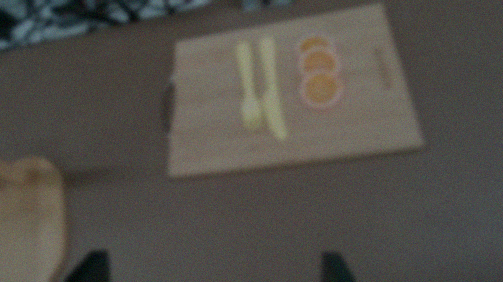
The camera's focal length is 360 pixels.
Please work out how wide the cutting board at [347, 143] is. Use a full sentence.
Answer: The span of the cutting board at [347, 143] from edge to edge is 32.7 centimetres.
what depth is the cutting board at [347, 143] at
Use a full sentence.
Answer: In camera coordinates, the cutting board at [347, 143] has a depth of 45.3 centimetres.
